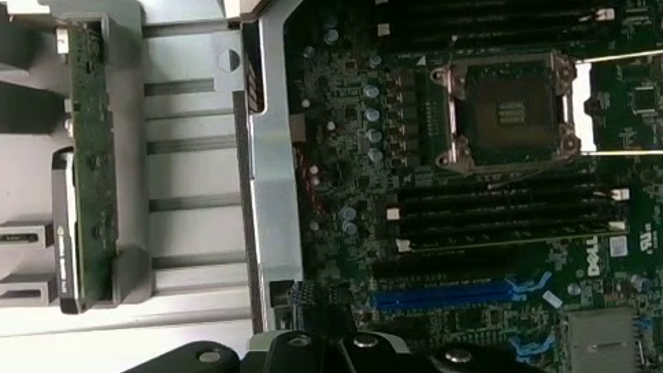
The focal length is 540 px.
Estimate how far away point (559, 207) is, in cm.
35.2
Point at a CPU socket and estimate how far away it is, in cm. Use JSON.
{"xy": [506, 109], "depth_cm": 35.2}
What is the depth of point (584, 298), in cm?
35.8
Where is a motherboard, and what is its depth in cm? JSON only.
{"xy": [506, 136], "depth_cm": 35.2}
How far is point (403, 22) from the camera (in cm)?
34.6
